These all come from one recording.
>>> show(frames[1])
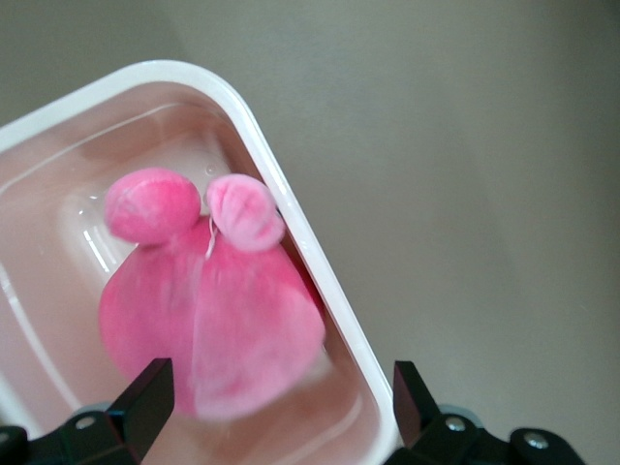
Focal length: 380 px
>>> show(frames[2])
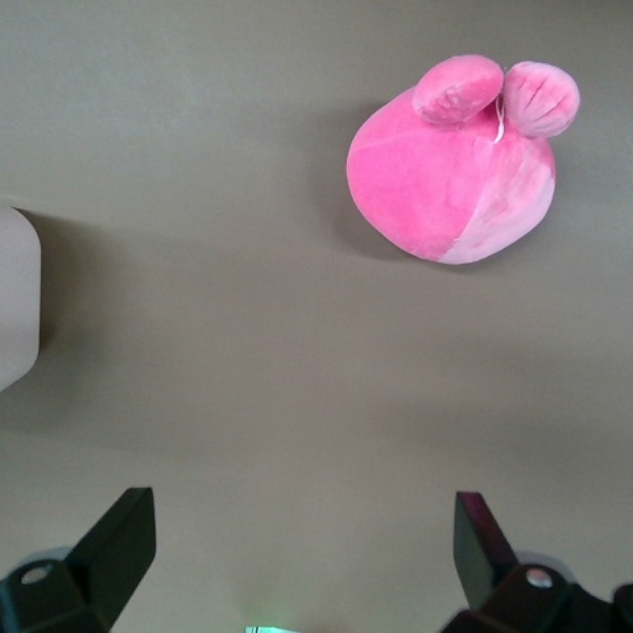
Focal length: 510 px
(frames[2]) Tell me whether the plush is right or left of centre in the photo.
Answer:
Right
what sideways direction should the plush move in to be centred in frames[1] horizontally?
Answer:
Right
